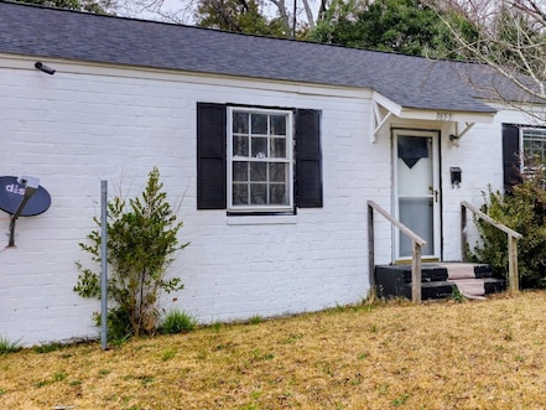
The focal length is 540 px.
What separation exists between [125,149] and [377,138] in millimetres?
3391

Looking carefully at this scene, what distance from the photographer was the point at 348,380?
4008 mm

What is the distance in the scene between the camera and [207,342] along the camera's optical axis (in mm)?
5433

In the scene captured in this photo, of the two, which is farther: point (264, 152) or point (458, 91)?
point (458, 91)

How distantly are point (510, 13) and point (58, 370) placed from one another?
6.37m

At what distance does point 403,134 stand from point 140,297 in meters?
4.32

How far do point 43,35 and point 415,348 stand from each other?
17.5ft

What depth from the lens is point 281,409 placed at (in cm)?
354

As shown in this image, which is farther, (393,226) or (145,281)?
(393,226)

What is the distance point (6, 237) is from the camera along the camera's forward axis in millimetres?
5588

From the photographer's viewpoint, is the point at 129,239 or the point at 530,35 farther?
the point at 530,35

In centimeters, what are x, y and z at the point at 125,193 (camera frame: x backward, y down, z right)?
(-610, -12, -163)

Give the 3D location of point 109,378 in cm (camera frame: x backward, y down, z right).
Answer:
(-444, 140, -132)

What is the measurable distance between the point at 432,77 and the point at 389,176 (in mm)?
2434

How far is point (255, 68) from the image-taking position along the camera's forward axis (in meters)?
6.91

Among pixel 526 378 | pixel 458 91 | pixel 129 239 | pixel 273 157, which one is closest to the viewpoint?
pixel 526 378

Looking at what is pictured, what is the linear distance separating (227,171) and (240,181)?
0.77 ft

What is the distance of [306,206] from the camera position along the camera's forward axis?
6.95 meters

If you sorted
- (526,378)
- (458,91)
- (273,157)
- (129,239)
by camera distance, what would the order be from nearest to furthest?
(526,378)
(129,239)
(273,157)
(458,91)

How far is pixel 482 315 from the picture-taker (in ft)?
19.1

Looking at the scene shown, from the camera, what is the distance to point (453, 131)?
7.97m

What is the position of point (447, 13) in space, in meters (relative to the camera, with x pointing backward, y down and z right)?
(-6.98, -2.53, 2.30)

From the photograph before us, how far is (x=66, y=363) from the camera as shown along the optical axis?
5011 millimetres
